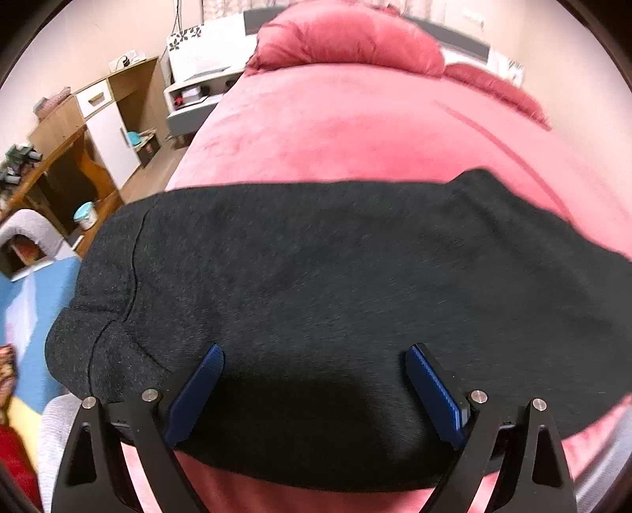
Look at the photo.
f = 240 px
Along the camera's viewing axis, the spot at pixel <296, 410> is 3.9 in out.
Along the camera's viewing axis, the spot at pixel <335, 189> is 6.7 in out.
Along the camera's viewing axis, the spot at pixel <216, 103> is 39.1 in out.
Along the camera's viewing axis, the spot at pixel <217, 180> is 9.0 in out.
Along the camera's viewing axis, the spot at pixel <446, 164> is 9.0 in out.
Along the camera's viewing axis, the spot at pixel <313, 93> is 14.7 in out.
